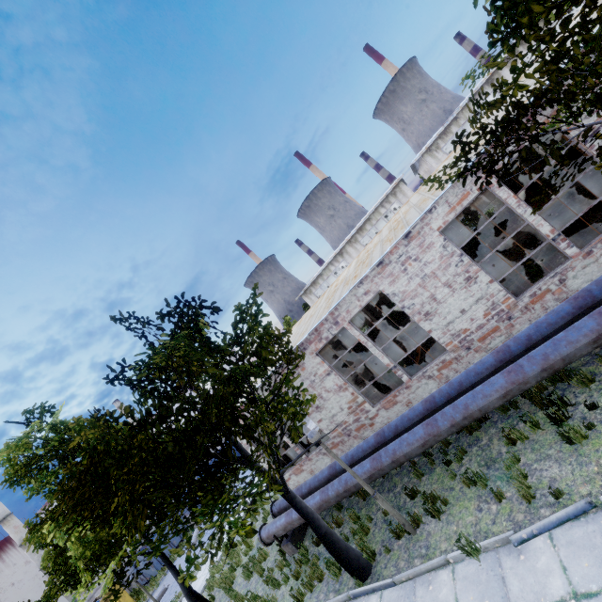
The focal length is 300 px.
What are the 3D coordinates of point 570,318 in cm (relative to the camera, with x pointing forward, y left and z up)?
(684, -612, -40)

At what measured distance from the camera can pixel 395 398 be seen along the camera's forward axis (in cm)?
1144

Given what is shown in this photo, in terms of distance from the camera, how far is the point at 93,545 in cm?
1149

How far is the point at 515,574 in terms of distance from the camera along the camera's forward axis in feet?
16.5

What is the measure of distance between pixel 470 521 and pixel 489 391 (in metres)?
2.75

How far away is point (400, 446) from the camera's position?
822 centimetres

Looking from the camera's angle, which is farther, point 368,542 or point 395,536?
point 368,542

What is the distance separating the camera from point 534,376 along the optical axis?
6.48m

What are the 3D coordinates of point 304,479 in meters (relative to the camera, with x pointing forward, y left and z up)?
(14.23, -0.16, -8.43)

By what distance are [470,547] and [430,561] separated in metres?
1.05

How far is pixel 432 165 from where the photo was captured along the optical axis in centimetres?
2788

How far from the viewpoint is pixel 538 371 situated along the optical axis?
6.43 metres

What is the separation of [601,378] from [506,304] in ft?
10.7

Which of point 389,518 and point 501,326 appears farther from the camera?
point 501,326

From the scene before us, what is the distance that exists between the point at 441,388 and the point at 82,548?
47.5 ft

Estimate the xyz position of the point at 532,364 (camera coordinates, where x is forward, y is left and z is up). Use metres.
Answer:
(6.50, -5.01, -1.37)

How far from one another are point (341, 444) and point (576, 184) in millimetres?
17156

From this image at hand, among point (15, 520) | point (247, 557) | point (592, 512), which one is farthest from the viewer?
point (15, 520)

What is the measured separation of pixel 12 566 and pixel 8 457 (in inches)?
3727

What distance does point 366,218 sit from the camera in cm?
3080

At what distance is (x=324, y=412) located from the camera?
12.7m

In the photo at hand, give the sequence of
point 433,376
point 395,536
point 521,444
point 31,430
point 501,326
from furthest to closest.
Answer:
1. point 31,430
2. point 433,376
3. point 501,326
4. point 395,536
5. point 521,444

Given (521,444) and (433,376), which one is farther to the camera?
(433,376)
